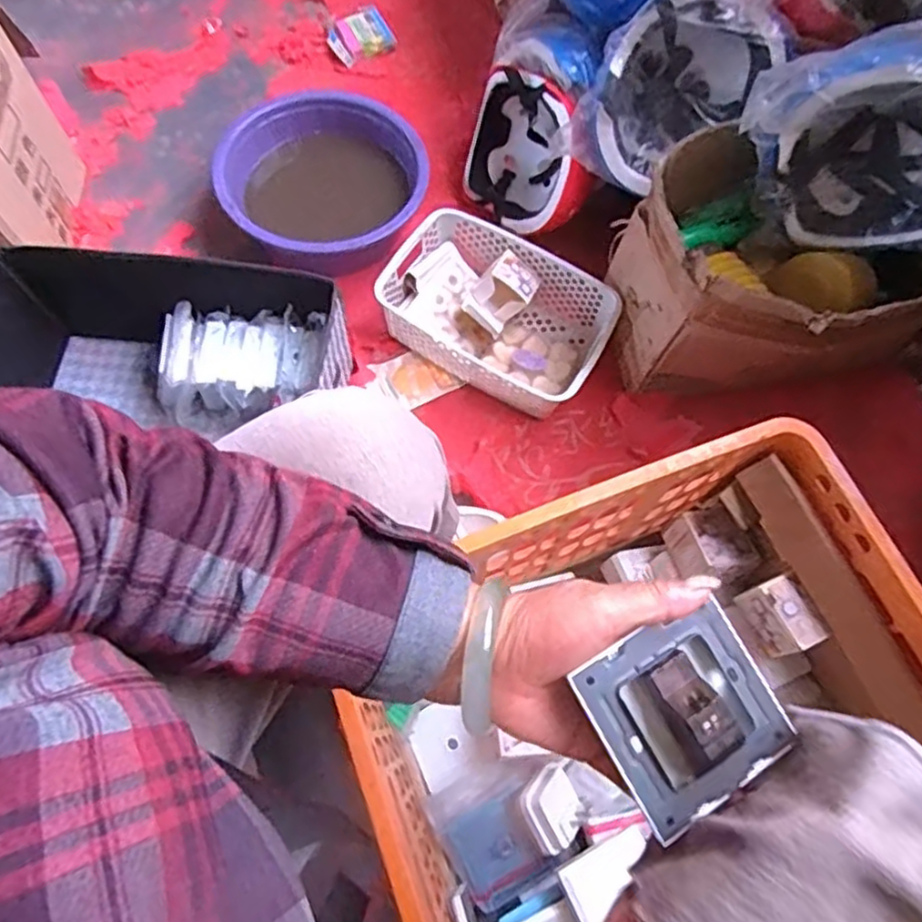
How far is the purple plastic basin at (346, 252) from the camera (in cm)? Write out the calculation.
Opposite edges: (209, 180), (429, 180)
Actual size ≈ 32.3 cm
Size in the image = 429 − 209 = 220 px
Focal length ≈ 680 px
Distance from the camera = focal length × actual size ÷ size in the image = 680 × 32.3 ÷ 220 = 99.8 cm
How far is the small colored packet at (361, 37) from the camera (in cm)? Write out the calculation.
Opposite edges: (330, 51), (389, 25)
Actual size ≈ 11.2 cm
Size in the image = √((389 − 330)² + (51 − 25)²) = 64 px
Distance from the camera = focal length × actual size ÷ size in the image = 680 × 11.2 ÷ 64 = 119.0 cm
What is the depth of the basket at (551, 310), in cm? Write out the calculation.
Opposite edges: (392, 255), (593, 369)
Actual size ≈ 31.7 cm
Size in the image = √((593 − 392)² + (369 − 255)²) = 231 px
Distance from the camera = focal length × actual size ÷ size in the image = 680 × 31.7 ÷ 231 = 93.3 cm
